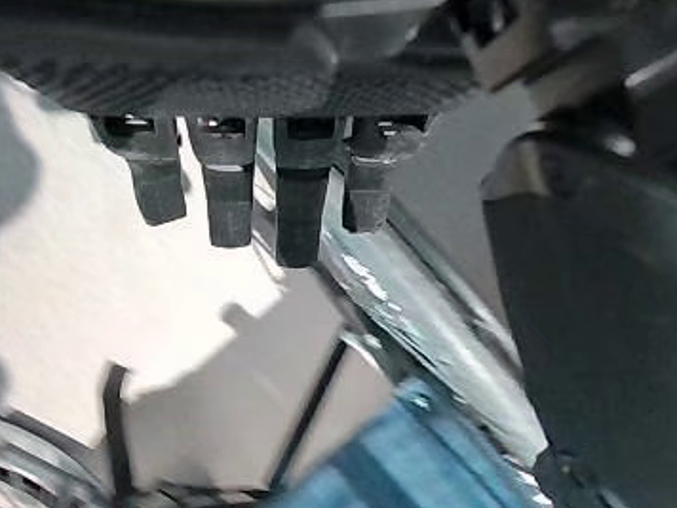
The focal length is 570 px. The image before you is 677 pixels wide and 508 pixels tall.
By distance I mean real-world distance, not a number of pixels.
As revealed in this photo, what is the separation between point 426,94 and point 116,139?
0.067 metres

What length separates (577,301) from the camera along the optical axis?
0.088 meters

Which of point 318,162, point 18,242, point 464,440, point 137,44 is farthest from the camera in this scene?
point 18,242

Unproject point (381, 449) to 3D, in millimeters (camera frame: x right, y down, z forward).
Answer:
(37, 169, 489)

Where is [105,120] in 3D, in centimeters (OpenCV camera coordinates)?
(-4.6, -2.6, 11.2)

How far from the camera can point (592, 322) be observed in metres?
0.089

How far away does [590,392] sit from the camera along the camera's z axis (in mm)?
98

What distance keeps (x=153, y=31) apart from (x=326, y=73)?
0.022 metres

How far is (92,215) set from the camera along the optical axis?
669 mm

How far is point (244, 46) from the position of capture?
2.57 inches

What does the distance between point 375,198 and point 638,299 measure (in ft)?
0.290

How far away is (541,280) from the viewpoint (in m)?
0.093

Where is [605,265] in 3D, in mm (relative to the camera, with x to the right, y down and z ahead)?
(35, 2, 80)

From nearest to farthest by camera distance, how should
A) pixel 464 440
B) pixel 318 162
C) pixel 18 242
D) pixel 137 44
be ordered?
1. pixel 137 44
2. pixel 318 162
3. pixel 464 440
4. pixel 18 242

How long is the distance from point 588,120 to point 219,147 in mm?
90

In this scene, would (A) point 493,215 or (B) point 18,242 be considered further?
(B) point 18,242

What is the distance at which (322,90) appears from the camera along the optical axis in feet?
0.274

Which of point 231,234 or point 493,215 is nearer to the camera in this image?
point 493,215

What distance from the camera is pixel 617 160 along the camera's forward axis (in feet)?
0.229

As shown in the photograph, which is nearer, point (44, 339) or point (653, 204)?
point (653, 204)

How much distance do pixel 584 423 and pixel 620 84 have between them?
2.38 inches

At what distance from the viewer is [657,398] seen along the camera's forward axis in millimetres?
87
